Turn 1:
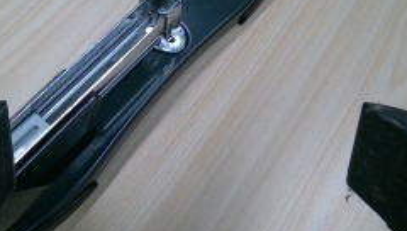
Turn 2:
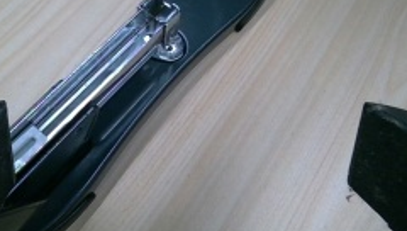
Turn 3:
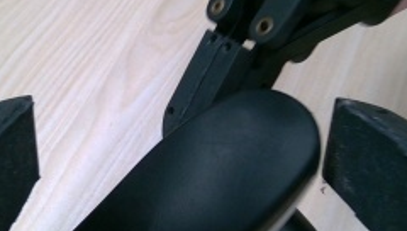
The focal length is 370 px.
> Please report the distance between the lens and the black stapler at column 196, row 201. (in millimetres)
~78 mm.
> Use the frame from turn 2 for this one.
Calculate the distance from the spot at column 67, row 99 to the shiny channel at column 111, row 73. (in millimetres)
~23 mm.
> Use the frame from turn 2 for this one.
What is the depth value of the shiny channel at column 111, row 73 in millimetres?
~163 mm.
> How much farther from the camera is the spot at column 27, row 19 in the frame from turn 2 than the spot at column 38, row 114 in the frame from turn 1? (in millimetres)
67 mm.
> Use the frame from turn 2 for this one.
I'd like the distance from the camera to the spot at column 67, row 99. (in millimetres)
~153 mm.
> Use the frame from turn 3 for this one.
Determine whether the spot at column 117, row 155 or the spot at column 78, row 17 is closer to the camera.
The spot at column 117, row 155.
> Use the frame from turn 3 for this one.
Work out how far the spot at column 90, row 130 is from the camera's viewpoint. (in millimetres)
~262 mm.
